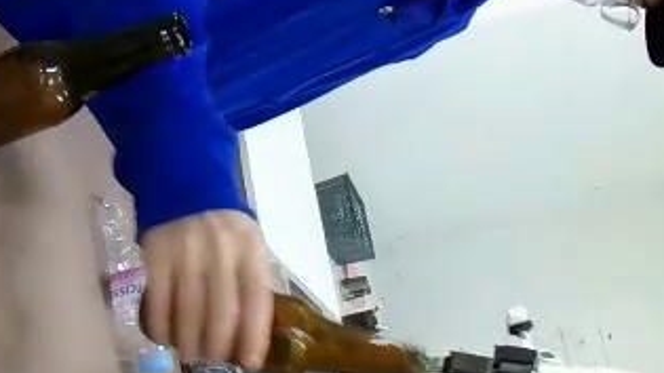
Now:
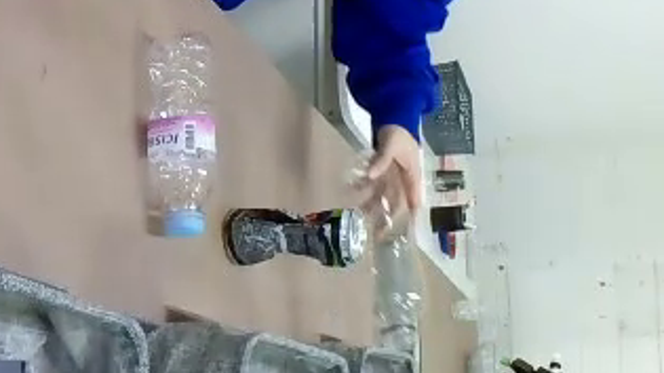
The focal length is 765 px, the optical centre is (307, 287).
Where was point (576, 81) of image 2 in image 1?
[458, 173]
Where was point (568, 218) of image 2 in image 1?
[470, 304]
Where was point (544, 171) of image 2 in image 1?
[440, 264]
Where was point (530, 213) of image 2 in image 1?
[432, 307]
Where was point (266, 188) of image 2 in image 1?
hidden
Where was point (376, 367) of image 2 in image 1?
out of view
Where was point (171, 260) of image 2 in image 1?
out of view
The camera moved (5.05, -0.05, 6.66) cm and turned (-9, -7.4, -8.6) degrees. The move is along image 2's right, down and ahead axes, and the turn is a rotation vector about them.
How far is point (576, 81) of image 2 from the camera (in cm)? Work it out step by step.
Same point in image 1: (458, 173)
Lens distortion: too large to triangulate
Estimated depth ≈ 286.4 cm
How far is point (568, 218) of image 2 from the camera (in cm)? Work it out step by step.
Same point in image 1: (470, 304)
Lens distortion: too large to triangulate
Estimated depth ≈ 345.8 cm
